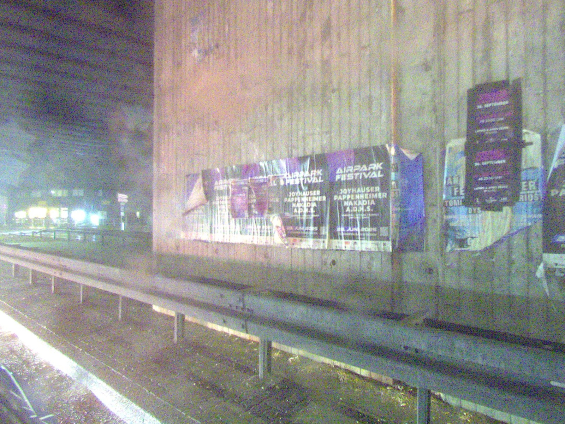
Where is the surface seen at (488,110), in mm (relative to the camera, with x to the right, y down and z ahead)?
(1360, -653, 2270)

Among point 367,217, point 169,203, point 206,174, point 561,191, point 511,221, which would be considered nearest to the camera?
point 561,191

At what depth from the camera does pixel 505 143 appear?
2.19 metres

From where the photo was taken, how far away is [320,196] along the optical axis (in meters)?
3.15

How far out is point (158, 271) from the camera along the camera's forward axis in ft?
29.1

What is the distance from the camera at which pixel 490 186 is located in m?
2.25

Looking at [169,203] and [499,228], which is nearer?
[499,228]

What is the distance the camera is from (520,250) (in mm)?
2177

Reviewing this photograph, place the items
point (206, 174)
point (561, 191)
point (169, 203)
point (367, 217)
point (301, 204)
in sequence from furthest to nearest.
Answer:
point (169, 203) > point (206, 174) > point (301, 204) > point (367, 217) > point (561, 191)

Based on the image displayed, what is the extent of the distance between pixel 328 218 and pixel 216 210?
152cm

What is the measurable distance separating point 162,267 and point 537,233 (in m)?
9.13

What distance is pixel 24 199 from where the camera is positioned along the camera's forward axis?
61.9 m

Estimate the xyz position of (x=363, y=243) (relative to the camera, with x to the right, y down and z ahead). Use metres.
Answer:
(0.67, 0.25, 2.87)

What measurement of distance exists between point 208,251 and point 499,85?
3.29m

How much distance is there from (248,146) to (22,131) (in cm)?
1556

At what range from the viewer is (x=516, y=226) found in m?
2.17

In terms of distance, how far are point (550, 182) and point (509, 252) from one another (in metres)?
0.47

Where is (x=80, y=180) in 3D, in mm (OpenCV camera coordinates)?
(-32585, -4908, 58305)

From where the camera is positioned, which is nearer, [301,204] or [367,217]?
[367,217]

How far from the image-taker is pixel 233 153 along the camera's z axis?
13.1 ft

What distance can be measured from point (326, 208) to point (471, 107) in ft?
4.46

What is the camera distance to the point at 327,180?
3.12m

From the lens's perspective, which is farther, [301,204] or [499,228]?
[301,204]
